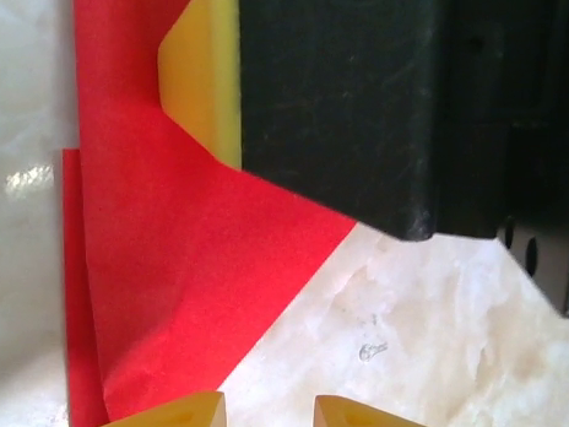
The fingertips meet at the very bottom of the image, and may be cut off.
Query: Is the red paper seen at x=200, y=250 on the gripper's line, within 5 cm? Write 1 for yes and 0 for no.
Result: 1
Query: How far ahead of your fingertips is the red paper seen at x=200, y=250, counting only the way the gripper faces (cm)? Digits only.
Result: 4.4
